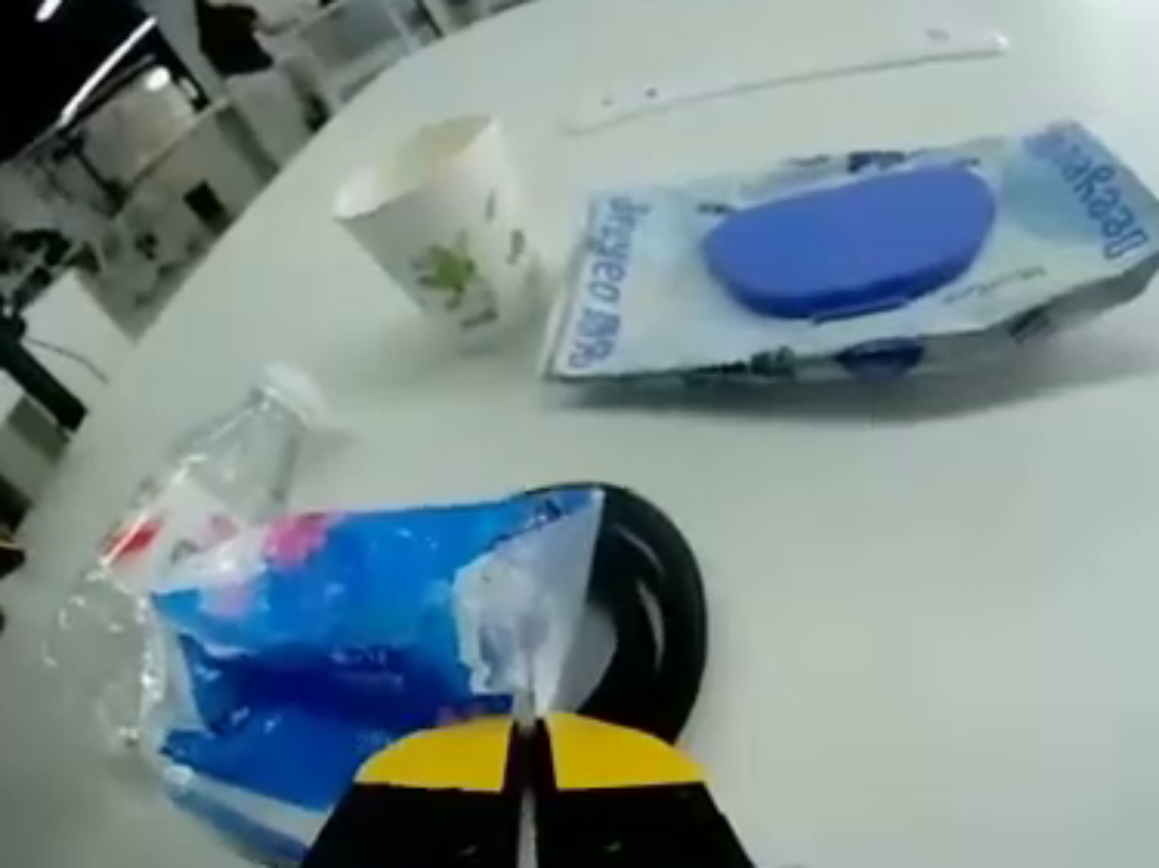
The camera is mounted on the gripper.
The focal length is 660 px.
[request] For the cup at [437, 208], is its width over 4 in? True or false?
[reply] false
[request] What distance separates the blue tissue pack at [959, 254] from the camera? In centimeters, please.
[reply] 16 cm
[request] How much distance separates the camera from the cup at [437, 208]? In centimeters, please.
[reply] 22 cm
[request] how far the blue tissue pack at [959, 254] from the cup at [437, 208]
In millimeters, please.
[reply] 176 mm
